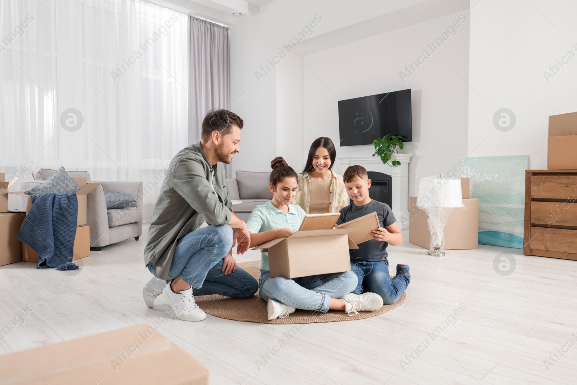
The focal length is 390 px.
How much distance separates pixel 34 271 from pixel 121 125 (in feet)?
8.52

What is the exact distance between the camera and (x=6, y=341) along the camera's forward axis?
1427mm

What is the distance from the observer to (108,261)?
9.25 feet

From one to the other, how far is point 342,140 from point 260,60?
1.65m

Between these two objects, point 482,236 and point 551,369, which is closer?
point 551,369

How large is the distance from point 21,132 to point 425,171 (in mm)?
4337

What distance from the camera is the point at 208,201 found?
1.51m

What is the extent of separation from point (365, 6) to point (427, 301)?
359 cm

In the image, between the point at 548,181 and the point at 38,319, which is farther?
the point at 548,181

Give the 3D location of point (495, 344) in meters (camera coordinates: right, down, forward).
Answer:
(0.74, 0.54, 1.40)

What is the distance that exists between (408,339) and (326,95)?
4487 mm

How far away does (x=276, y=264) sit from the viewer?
170cm

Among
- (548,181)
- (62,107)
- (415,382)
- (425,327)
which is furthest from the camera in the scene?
(62,107)

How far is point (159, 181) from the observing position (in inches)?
202

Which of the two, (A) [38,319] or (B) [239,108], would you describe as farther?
(B) [239,108]

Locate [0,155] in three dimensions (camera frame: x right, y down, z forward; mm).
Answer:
(-2822, -364, 3840)

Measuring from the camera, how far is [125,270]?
2.56 m

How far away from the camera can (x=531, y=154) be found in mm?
3277

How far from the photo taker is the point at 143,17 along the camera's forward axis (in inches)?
195

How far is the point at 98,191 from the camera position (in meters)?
3.12

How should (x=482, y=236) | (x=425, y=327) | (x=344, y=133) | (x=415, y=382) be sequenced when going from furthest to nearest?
(x=344, y=133), (x=482, y=236), (x=425, y=327), (x=415, y=382)

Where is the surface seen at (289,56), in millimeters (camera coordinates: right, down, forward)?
(8, -1940, 5613)

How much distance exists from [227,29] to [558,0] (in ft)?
14.0
